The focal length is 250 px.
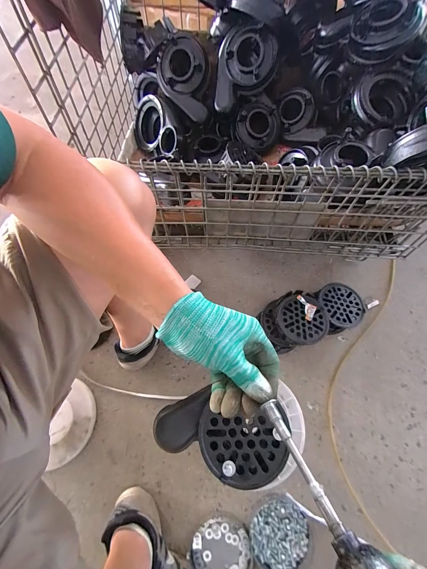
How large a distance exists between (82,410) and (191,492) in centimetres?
33.8

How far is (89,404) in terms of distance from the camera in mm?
657

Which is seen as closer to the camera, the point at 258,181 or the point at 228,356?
the point at 228,356

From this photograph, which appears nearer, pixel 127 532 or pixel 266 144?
pixel 127 532

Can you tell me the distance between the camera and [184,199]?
54.0 centimetres

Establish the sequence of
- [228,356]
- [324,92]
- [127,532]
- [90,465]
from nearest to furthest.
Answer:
[228,356]
[127,532]
[90,465]
[324,92]

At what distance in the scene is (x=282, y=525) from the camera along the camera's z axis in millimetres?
558

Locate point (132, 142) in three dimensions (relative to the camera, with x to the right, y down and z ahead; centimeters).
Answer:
(-24.5, -43.1, 75.5)

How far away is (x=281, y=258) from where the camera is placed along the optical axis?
0.822m

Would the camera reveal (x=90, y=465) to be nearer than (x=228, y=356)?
No

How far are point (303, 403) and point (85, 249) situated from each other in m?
0.657

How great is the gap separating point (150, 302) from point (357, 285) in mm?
722

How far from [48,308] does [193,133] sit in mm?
685

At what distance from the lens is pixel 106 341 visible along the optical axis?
28.38 inches

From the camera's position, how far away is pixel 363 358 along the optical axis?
69.8 cm

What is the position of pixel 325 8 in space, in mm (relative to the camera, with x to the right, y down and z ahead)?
(285, -702, 633)

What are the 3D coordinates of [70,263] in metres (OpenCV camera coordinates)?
(-0.191, -0.028, 0.333)

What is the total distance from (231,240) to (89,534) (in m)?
0.747

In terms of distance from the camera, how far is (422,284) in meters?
0.777

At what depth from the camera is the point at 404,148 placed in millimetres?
409

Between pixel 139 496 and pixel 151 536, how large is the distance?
0.080 meters

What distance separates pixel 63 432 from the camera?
61.2cm

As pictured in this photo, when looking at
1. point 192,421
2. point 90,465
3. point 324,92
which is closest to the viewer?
point 192,421
